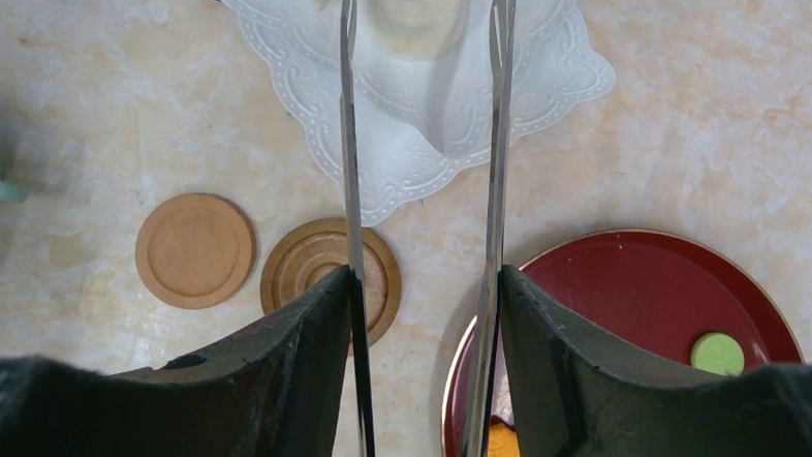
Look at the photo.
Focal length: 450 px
- In a photo editor, should I drag the green round sweet @ (716, 353) left or right to bring it horizontally closer to the orange disc @ (195, 239)?
(A) right
(B) left
- (B)
- Taking image rows numbered from the bottom, is the row of the green round sweet @ (716, 353) minus the row of the orange disc @ (195, 239) negative or positive?
(A) positive
(B) negative
- (B)
- If I poke the left side of the orange disc @ (195, 239), as seen in the image, does it move closer to the green round sweet @ (716, 353)?
(A) yes
(B) no
- (A)
